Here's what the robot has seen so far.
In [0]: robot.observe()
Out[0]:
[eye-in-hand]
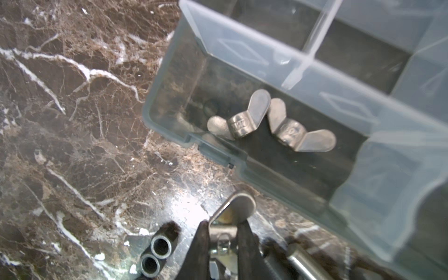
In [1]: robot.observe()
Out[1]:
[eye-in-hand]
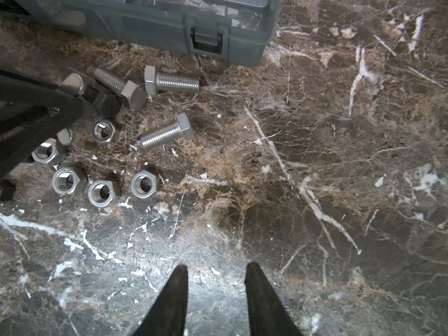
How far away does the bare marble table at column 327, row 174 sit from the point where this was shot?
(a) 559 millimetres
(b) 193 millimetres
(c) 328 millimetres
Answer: (b)
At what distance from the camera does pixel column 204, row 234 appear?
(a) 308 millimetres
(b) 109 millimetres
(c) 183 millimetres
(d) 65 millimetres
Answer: (c)
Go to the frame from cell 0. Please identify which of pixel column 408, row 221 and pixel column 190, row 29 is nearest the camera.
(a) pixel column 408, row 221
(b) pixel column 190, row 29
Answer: (a)
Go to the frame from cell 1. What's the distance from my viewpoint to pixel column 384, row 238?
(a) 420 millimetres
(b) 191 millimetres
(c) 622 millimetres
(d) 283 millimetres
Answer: (b)
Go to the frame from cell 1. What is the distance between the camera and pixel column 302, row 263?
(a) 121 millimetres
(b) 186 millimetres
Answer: (b)
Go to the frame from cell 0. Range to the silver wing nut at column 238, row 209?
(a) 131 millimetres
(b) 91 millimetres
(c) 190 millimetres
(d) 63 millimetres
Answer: (b)
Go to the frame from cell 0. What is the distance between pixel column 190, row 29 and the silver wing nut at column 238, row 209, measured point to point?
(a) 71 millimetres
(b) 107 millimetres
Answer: (b)
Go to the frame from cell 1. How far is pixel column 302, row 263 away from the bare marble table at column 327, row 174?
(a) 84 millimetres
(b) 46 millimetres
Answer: (a)
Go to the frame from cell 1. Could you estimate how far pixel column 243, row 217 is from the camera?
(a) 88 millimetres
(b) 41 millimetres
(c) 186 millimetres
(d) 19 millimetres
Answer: (c)
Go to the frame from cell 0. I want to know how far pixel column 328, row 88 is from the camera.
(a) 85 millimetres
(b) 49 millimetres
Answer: (a)
